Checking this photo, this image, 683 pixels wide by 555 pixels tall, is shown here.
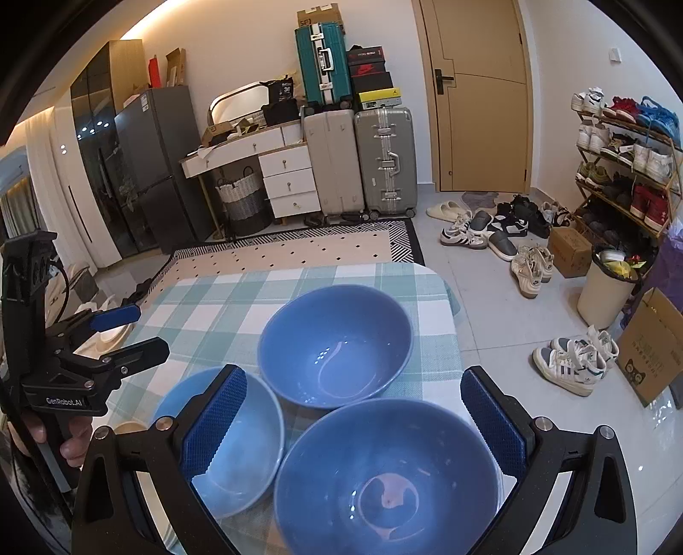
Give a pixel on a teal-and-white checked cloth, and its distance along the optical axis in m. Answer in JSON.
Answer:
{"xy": [213, 299], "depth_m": 0.504}

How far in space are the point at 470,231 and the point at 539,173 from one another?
49.99 inches

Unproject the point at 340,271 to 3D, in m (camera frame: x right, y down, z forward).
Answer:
(-0.029, -0.046, 0.508)

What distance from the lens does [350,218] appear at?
66.59 inches

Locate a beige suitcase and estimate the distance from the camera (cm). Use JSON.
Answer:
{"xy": [333, 160], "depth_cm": 146.4}

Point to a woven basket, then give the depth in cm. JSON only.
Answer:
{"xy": [240, 194], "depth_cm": 162.4}

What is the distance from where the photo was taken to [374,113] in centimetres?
125.4

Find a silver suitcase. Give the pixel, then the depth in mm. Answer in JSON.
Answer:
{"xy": [386, 157], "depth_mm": 1413}

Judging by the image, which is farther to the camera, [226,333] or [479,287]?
[479,287]

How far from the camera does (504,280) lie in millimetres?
1064

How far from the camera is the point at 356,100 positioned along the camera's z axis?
1318 millimetres

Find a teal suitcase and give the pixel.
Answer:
(320, 64)

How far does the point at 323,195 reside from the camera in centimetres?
163.0

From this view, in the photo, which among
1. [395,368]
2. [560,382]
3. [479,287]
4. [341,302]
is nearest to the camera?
[395,368]

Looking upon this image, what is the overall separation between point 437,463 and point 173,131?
233.1 centimetres

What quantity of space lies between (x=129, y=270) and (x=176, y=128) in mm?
1473

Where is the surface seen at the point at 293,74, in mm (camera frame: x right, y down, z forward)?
(-402, -1450, 1230)

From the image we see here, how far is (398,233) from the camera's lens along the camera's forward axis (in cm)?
151.2

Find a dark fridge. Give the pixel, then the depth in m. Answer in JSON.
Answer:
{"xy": [149, 167], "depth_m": 1.363}

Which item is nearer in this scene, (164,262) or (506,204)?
(506,204)

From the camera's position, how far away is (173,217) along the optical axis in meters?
1.67

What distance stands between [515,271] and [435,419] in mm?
1118

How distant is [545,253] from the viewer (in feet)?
3.26
